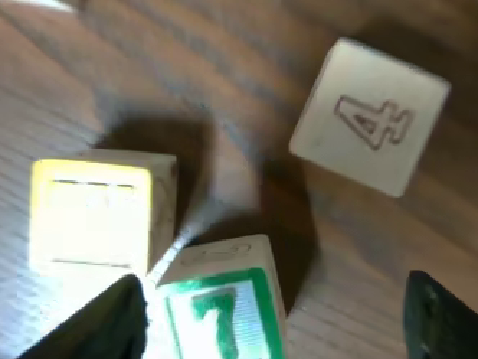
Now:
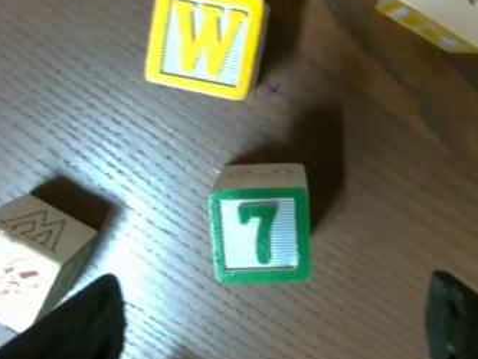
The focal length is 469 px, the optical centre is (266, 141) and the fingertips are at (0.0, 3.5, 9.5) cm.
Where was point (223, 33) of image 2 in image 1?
[113, 212]
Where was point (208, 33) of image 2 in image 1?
[96, 213]
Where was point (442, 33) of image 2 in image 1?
[353, 179]
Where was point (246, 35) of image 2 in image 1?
[137, 211]
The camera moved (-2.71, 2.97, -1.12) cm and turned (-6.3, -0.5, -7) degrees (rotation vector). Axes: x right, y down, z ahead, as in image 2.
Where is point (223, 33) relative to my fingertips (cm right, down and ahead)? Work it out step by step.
Match in image 1: (113, 212)
Lens distortion: small
Corrected for the turn = (113, 212) rotated by (6.3, 0.5, 7) degrees = (114, 141)
Shift in x = 114 - 223 = -109 px
Pixels from centre = 114 - 266 = -152 px
Depth = (focal length * move right - pixels from centre * move ahead) / shift = (469 * (-2.71) - (-152) * (-1.12)) / (-109) = (-1270.99 - 170.24) / (-109) = -1441.23 / (-109) = 13.2 cm
Right of the camera = (x - centre x) * depth / focal length = (223 - 266) * 13.2 / 469 = -1.2 cm
Down from the camera = (y - centre y) * depth / focal length = (33 - 141) * 13.2 / 469 = -3.0 cm
Offset = (right, down, depth) - fingertips = (-1.2, -3.0, 13.2) - (0.0, 3.5, 9.5) = (-1.2, -6.5, 3.7) cm
Is that point where the fingertips would close? no
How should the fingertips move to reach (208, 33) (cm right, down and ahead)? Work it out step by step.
Match in image 1: (96, 213)
Lens distortion: small
Corrected for the turn = (96, 213) rotated by (6.3, 0.5, 7) degrees = (98, 140)
Shift in x = 98 - 208 = -110 px
Pixels from centre = 98 - 266 = -168 px
Depth = (focal length * move right - pixels from centre * move ahead) / shift = (469 * (-2.71) - (-168) * (-1.12)) / (-110) = (-1270.99 - 188.16) / (-110) = -1459.15 / (-110) = 13.3 cm
Right of the camera = (x - centre x) * depth / focal length = (208 - 266) * 13.3 / 469 = -1.6 cm
Down from the camera = (y - centre y) * depth / focal length = (33 - 141) * 13.3 / 469 = -3.1 cm
Offset = (right, down, depth) - fingertips = (-1.6, -3.1, 13.3) - (0.0, 3.5, 9.5) = (-1.6, -6.6, 3.8) cm
Is that point where the fingertips would close? no
